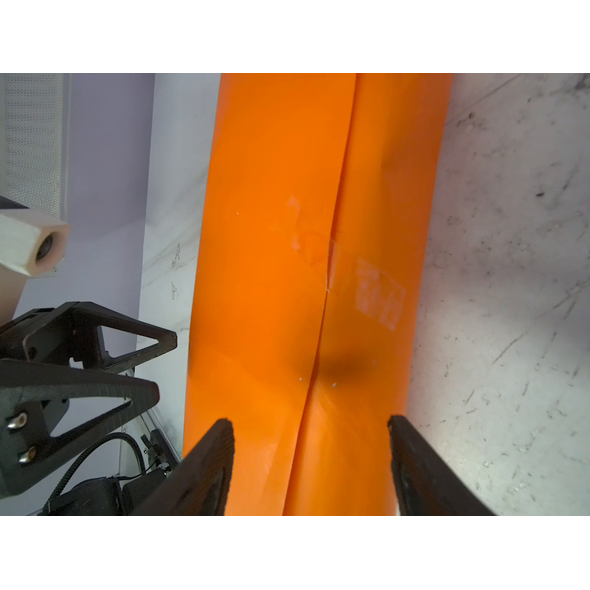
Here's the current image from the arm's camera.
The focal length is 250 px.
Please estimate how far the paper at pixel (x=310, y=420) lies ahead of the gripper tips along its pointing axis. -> About 1.8 cm
